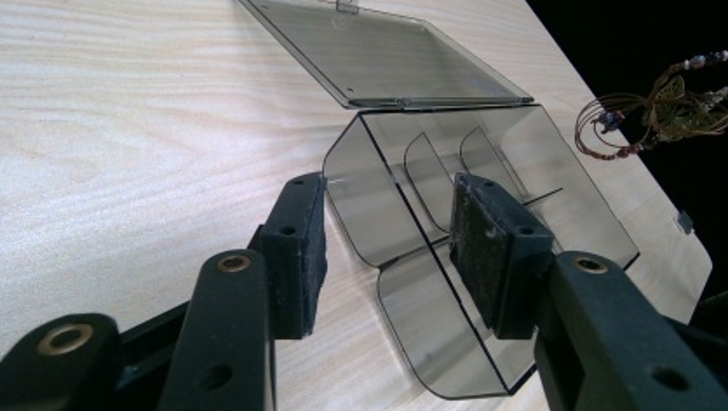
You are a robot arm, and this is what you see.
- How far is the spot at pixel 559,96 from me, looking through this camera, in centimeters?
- Its depth is about 44.9 centimeters.
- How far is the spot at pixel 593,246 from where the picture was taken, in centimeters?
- It's about 26.5 centimeters away.
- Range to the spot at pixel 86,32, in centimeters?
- About 16.0 centimeters.
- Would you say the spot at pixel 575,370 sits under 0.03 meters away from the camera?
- no
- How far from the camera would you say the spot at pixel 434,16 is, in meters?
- The spot at pixel 434,16 sits about 0.362 meters away.
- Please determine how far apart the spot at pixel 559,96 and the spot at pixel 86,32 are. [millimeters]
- Estimated: 459 millimeters.
